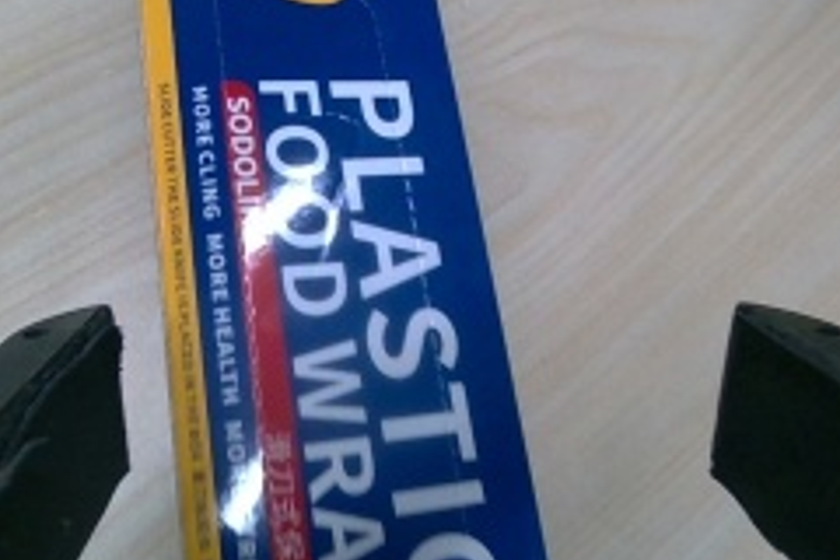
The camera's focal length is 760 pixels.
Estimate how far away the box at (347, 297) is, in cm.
11.0
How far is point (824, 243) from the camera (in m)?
0.20
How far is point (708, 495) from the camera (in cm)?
17.1
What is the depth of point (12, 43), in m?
0.17
